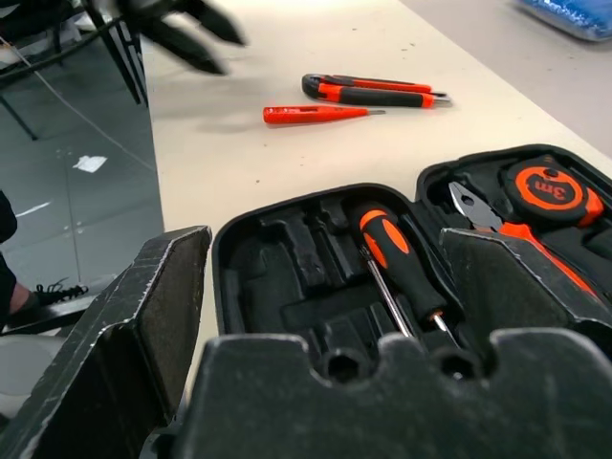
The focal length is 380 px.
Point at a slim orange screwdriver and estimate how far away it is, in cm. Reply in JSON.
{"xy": [302, 114], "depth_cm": 35.8}
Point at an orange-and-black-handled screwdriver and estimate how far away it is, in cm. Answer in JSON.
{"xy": [394, 253], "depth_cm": 24.1}
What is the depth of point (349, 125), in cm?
35.9
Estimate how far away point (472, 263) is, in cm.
8.6
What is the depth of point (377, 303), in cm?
22.6
